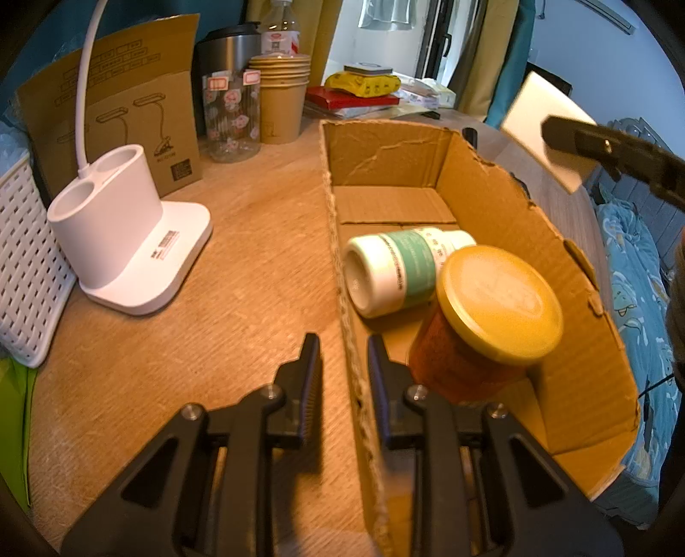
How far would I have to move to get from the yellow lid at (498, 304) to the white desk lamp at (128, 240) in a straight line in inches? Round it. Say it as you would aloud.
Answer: Eight inches
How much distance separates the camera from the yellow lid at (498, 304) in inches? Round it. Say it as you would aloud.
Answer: Three inches
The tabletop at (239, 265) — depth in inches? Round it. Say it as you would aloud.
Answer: Six inches
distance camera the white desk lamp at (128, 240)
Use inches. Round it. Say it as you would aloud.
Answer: Five inches
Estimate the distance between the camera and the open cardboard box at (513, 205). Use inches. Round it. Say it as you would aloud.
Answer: Five inches
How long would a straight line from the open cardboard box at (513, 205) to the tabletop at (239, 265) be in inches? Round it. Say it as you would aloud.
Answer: Seven inches
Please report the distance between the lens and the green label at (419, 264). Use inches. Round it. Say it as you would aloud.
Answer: Five inches
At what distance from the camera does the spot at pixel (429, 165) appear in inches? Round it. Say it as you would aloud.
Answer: Nine inches
